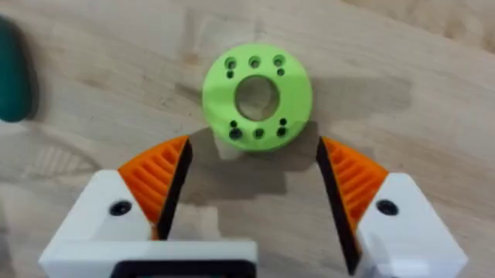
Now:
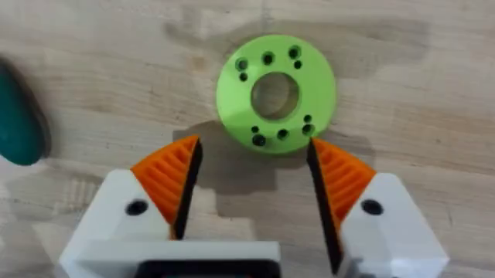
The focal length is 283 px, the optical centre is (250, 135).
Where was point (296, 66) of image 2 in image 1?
[279, 73]
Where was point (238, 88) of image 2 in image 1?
[224, 84]
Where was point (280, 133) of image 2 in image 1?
[256, 132]
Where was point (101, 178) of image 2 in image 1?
[78, 150]
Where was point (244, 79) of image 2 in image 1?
[231, 76]
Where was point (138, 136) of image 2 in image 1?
[122, 115]
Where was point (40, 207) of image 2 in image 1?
[10, 169]
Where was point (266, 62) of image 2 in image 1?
[252, 66]
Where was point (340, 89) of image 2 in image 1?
[316, 104]
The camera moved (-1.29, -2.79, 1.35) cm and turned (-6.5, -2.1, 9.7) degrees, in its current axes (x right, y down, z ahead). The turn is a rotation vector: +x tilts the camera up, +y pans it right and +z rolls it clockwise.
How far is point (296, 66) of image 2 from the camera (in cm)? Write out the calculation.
Same point in image 1: (279, 73)
Lens distortion: small
With the camera's turn undone = (279, 73) rotated by (6.5, 2.1, -9.7) degrees = (277, 33)
Disparity in y = 33 - 66 = -33 px
Pixels from centre = 33 - 135 = -102 px
Depth = (focal length × move down - pixels from centre × move ahead) / disparity = (283 × (-2.79) - (-102) × 1.35) / (-33) = (-789.57 - (-137.7)) / (-33) = -651.87 / (-33) = 19.8 cm
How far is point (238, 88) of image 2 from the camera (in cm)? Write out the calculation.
Same point in image 1: (224, 84)
Lens distortion: small
With the camera's turn undone = (224, 84) rotated by (6.5, 2.1, -9.7) degrees = (223, 55)
Disparity in y = 55 - 88 = -33 px
Pixels from centre = 55 - 135 = -80 px
Depth = (focal length × move down - pixels from centre × move ahead) / disparity = (283 × (-2.79) - (-80) × 1.35) / (-33) = (-789.57 - (-108)) / (-33) = -681.57 / (-33) = 20.7 cm
